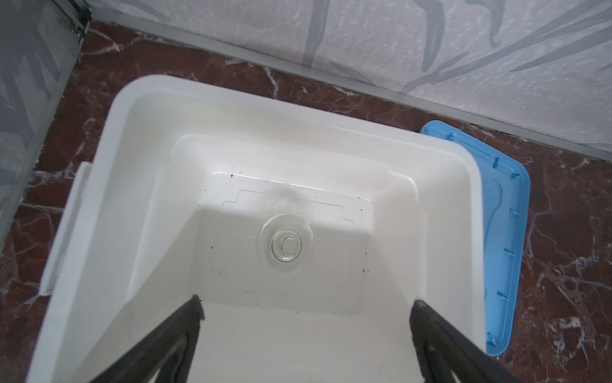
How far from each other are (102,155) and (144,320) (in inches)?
6.11

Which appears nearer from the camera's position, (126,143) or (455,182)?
(126,143)

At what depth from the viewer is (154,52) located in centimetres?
34.8

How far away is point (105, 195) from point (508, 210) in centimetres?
59.6

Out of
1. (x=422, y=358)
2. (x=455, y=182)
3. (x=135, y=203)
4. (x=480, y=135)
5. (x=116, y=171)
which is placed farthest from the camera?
(x=480, y=135)

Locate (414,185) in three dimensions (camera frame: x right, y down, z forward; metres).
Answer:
(0.139, -0.006, 0.272)

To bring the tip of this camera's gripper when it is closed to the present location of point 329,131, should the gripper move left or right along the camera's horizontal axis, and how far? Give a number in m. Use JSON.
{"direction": "right", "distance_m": 0.023}

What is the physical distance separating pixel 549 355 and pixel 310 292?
0.459 meters

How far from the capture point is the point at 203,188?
32.3 cm

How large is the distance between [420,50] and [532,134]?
0.353m

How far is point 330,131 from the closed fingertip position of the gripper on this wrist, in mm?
147

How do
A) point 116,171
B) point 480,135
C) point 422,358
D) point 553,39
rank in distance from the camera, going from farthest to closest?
1. point 480,135
2. point 553,39
3. point 116,171
4. point 422,358

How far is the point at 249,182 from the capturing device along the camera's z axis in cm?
33.8

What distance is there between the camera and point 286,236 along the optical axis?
33.5 centimetres

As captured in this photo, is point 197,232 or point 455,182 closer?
point 455,182

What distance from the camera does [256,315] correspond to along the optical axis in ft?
1.012

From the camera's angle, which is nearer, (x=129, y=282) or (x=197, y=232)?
(x=129, y=282)

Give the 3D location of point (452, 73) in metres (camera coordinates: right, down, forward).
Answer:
(0.264, -0.196, 0.382)

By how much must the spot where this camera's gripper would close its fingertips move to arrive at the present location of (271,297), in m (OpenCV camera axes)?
(-0.049, 0.097, 0.225)

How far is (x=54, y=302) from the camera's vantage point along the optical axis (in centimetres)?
13.7

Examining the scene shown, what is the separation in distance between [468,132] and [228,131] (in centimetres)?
46.4

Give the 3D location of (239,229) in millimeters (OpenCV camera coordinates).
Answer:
(-99, 54, 324)

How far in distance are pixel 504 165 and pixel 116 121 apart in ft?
1.962

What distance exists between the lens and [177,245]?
0.865 ft

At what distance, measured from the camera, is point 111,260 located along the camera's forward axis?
0.163 metres

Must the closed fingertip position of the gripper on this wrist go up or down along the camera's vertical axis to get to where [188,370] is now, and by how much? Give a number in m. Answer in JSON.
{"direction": "down", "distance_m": 0.017}

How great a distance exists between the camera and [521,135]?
1.537ft
